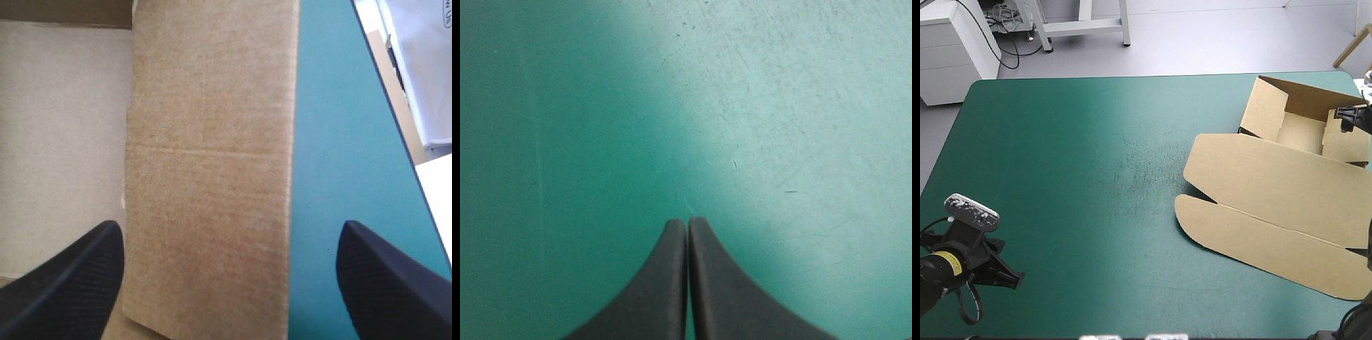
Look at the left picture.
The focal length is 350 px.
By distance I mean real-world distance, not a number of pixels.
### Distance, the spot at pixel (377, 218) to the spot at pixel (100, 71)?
23.1 centimeters.

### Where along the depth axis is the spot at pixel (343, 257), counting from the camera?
11.6 centimeters.

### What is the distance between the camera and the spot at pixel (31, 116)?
25.9 centimeters.

